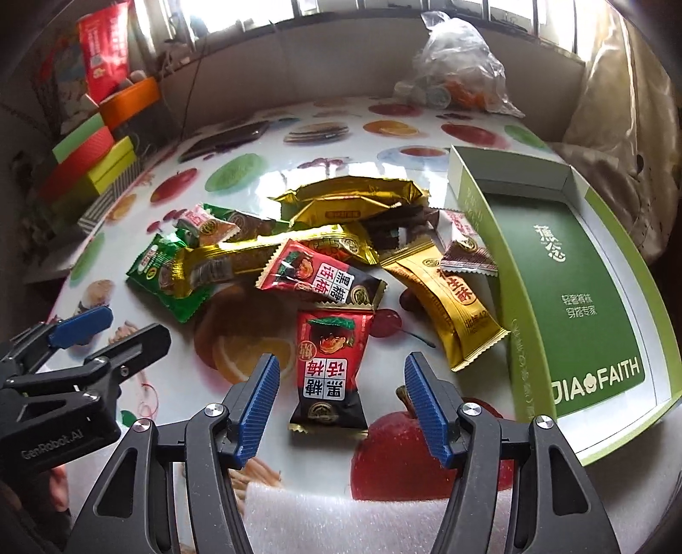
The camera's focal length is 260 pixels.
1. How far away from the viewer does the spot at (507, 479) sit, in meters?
0.083
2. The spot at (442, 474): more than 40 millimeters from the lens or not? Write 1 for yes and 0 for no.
1
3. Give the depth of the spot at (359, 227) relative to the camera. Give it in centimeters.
17.8
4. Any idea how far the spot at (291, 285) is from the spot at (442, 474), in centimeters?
12.2
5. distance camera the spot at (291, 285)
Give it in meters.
0.134
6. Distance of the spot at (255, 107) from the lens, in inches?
19.2
